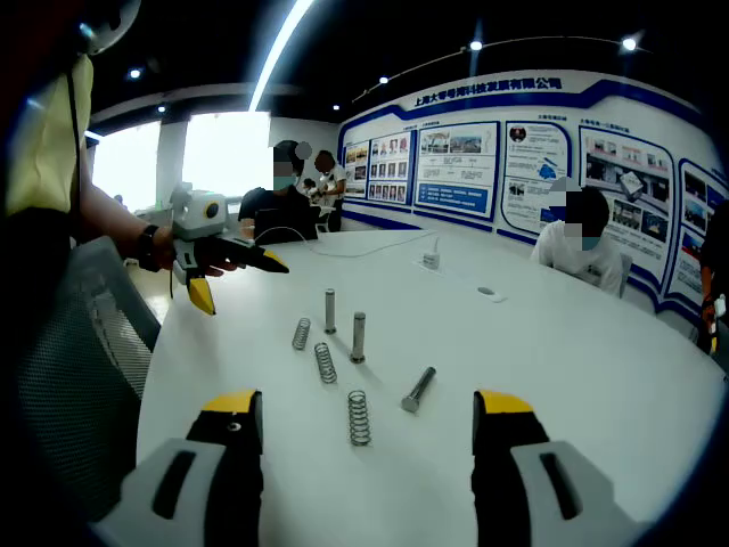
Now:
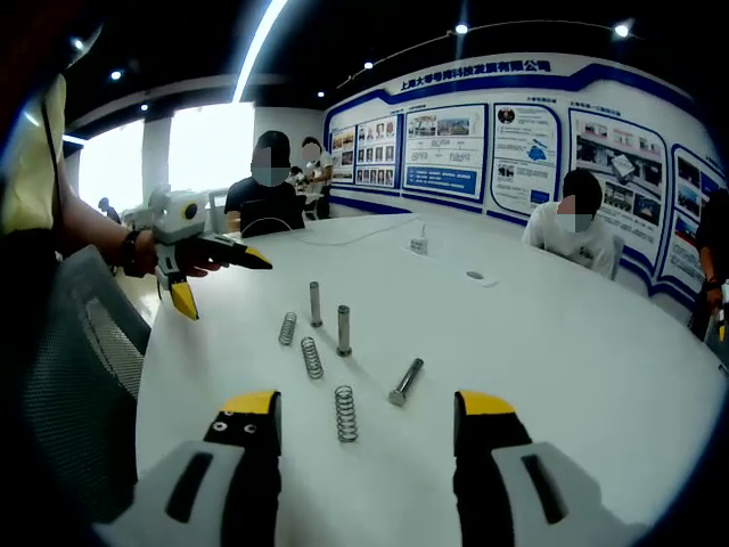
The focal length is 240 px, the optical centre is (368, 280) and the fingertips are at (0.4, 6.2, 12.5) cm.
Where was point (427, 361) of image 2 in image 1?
[438, 369]
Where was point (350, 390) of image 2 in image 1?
[363, 395]
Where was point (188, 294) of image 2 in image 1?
[206, 289]
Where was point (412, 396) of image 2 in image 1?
[425, 402]
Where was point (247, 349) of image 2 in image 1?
[260, 351]
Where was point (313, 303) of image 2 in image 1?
[328, 310]
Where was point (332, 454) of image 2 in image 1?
[343, 457]
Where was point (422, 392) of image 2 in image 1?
[433, 399]
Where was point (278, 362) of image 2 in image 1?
[291, 366]
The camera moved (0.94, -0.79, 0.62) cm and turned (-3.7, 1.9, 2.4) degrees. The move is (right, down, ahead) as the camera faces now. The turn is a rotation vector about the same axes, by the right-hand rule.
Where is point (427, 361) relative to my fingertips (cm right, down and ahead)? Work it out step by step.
Match in image 1: (438, 369)
Lens distortion: too large to triangulate
Depth ≈ 24.9 cm
Right of the camera ≈ 6.5 cm
Down from the camera ≈ 8.9 cm
From the fingertips = (right, down, depth) − fingertips = (6.5, 8.9, 24.9) − (0.4, 6.2, 12.5) = (6.1, 2.7, 12.4) cm
Between the fingers? no
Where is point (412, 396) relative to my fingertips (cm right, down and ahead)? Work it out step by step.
Match in image 1: (425, 402)
Lens distortion: too large to triangulate
Depth ≈ 20.5 cm
Right of the camera ≈ 4.2 cm
Down from the camera ≈ 10.9 cm
From the fingertips = (right, down, depth) − fingertips = (4.2, 10.9, 20.5) − (0.4, 6.2, 12.5) = (3.8, 4.7, 8.0) cm
Between the fingers? no
